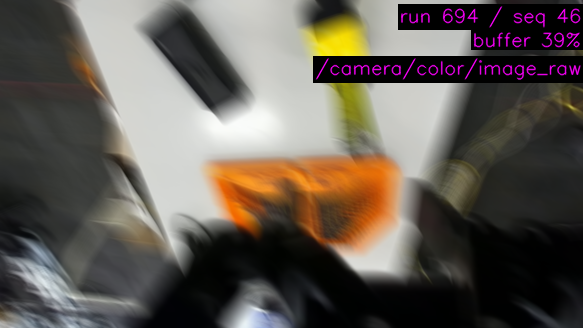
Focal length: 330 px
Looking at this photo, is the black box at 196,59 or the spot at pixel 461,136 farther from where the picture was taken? the spot at pixel 461,136
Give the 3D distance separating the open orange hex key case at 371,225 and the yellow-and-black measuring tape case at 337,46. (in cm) 32.5 centimeters
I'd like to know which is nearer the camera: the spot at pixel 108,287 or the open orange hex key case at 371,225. the open orange hex key case at 371,225
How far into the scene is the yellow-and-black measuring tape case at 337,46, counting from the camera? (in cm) 30.3 centimeters
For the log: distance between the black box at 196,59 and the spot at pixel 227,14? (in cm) 6.0 centimeters
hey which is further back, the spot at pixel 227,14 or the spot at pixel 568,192 the spot at pixel 568,192
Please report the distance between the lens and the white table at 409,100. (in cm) 41.5 centimeters
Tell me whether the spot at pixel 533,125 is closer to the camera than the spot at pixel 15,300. yes
